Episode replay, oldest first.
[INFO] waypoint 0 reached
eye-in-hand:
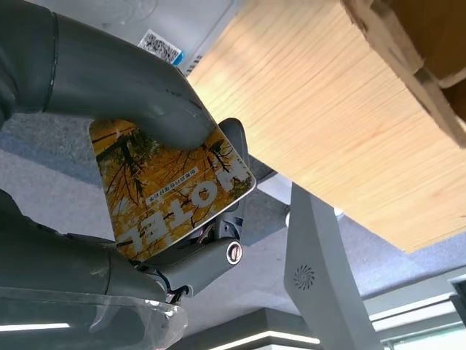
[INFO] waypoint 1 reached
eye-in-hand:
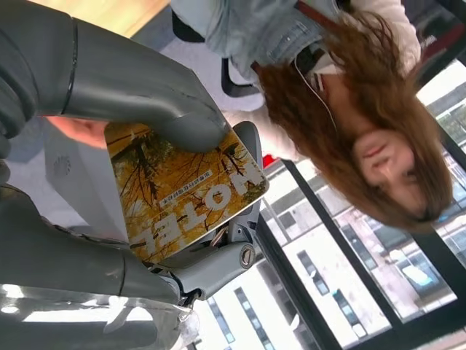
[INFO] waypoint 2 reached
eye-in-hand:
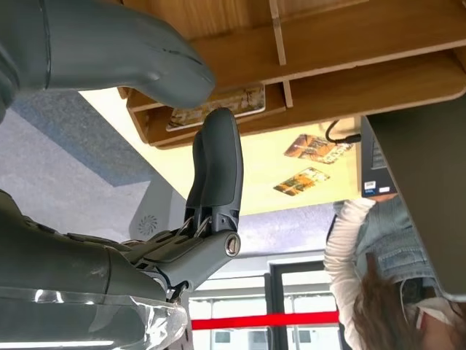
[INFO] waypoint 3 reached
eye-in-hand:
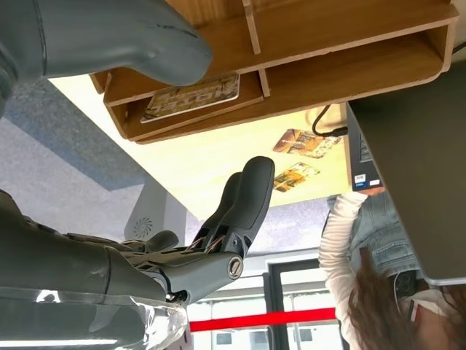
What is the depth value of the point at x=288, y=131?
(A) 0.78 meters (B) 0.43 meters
B

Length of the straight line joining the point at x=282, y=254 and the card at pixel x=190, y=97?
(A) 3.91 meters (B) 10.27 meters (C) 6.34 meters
A

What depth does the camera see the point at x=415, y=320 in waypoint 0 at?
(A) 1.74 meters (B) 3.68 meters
B

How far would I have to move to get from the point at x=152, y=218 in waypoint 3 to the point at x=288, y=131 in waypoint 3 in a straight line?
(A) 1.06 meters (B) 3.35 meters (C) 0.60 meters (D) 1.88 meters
A

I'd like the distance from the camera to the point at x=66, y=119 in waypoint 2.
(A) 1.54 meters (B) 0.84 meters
A

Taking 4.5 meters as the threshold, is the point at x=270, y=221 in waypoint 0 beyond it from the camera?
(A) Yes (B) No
B

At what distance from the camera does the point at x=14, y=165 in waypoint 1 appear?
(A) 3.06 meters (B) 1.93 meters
B

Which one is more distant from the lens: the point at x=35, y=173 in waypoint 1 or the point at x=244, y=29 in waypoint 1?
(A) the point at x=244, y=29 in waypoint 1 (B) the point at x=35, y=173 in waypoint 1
B

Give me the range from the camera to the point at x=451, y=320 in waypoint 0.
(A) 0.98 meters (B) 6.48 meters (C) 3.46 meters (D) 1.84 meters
C

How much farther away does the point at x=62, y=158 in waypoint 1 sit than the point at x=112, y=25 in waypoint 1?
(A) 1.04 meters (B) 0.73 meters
B

